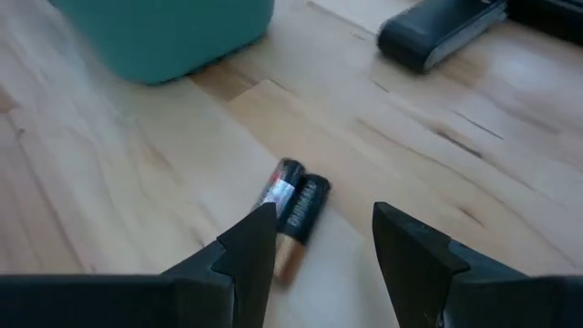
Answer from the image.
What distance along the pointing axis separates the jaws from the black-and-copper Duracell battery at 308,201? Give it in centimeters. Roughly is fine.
2 cm from the fingertips.
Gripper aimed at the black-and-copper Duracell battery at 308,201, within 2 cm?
yes
